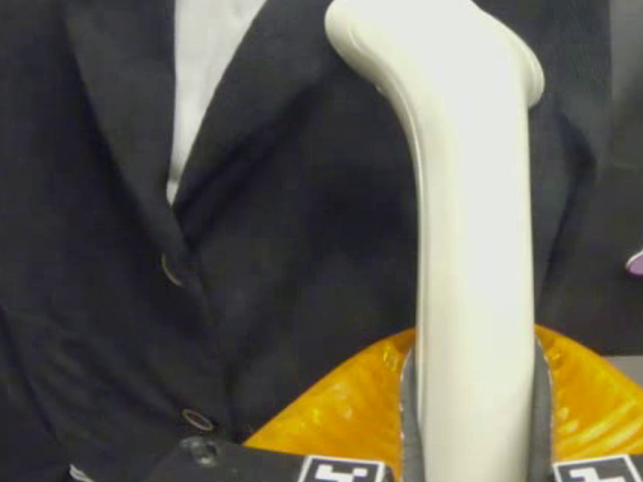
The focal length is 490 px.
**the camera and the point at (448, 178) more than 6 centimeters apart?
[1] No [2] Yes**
2

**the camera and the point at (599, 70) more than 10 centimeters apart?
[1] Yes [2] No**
1

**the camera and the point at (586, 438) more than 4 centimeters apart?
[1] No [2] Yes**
2

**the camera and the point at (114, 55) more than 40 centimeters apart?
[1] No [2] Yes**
1

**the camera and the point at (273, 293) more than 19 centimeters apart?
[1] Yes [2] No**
1

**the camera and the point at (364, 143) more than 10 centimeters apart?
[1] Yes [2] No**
1

